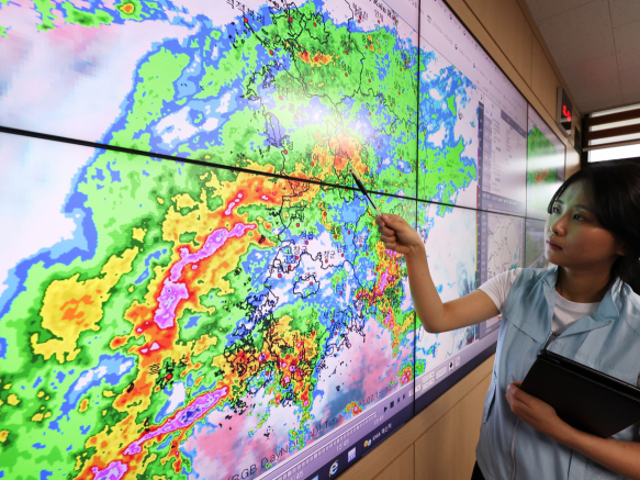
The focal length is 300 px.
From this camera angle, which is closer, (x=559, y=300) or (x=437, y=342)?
(x=559, y=300)

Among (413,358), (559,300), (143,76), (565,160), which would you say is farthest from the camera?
(565,160)

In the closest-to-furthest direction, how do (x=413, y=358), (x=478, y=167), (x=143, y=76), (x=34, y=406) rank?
(x=34, y=406) < (x=143, y=76) < (x=413, y=358) < (x=478, y=167)

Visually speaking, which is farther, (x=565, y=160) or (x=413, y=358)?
(x=565, y=160)

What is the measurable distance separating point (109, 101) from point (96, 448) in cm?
52

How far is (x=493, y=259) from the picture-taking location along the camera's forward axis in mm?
1738

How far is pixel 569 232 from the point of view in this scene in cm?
85

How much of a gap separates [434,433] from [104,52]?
1589 millimetres

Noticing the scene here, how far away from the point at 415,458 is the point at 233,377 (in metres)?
0.96

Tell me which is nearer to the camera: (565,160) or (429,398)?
(429,398)

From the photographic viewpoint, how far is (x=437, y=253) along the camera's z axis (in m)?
1.25

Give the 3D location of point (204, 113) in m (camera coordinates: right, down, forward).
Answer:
(-0.21, -0.24, 0.57)

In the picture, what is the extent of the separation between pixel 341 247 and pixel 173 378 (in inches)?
19.9

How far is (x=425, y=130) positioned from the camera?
1171mm

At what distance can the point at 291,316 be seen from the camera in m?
0.74

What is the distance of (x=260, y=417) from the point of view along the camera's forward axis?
675 mm

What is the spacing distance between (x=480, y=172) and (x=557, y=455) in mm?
1208

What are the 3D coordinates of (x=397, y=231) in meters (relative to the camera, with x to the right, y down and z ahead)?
(0.24, -0.03, 0.91)

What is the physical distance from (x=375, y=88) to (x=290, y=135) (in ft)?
1.36

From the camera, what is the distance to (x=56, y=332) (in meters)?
0.43

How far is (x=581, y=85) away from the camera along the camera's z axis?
10.7ft

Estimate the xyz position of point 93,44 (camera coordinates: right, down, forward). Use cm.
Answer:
(-33, -28, 45)

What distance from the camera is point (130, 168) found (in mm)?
492
